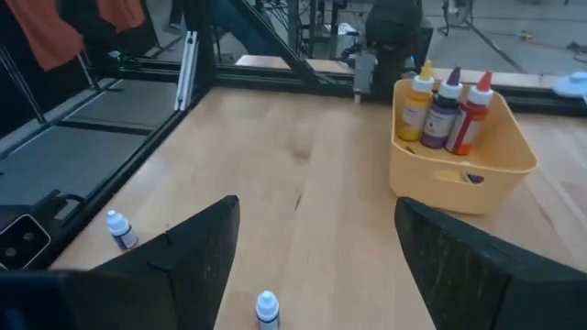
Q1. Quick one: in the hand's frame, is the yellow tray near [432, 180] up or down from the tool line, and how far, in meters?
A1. It's 0.070m down.

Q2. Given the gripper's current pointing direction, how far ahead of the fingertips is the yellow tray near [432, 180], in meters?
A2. Estimated 0.190m.

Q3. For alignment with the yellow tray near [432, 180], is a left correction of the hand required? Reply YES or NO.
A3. NO

